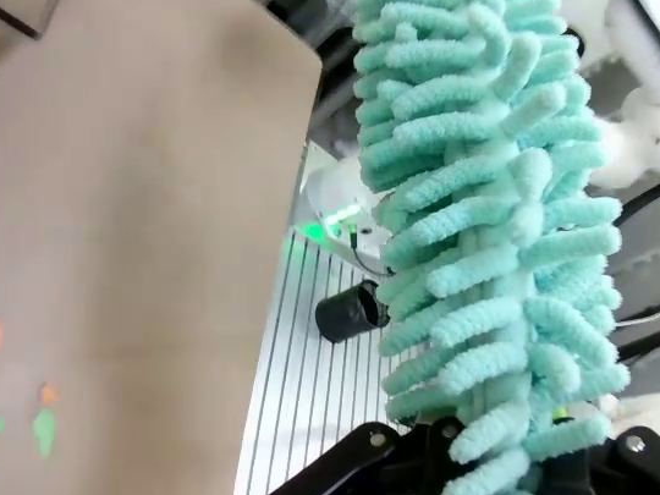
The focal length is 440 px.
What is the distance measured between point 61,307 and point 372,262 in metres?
0.564

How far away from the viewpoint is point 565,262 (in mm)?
100

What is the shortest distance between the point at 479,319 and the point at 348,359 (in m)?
0.605

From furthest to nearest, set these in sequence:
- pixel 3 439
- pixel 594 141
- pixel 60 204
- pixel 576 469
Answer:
pixel 60 204 > pixel 3 439 > pixel 594 141 > pixel 576 469

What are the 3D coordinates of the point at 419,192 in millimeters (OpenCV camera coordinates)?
(22, -14, 107)

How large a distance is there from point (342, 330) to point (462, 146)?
0.539 meters

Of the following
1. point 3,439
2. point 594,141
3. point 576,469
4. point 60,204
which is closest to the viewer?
point 576,469

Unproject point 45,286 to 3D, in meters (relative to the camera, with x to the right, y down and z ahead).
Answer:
(-0.193, 0.025, 0.256)

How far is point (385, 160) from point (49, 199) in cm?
26.1

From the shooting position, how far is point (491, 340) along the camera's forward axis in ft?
0.314

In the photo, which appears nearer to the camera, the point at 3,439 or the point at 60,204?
the point at 3,439

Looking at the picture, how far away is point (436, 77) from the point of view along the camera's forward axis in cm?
11.3

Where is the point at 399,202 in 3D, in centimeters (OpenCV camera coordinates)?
(1.7, -1.1, 11.0)

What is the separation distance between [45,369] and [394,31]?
0.917 feet

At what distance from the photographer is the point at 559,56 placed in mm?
109

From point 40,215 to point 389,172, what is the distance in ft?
0.850

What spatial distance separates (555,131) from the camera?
10.4cm

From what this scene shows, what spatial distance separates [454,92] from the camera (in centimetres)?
10.7

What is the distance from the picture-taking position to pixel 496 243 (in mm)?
100

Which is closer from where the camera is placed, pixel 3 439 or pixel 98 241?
pixel 3 439

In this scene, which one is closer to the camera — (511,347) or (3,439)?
(511,347)

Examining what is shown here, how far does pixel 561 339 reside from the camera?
9.4cm

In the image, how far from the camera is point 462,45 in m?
0.106
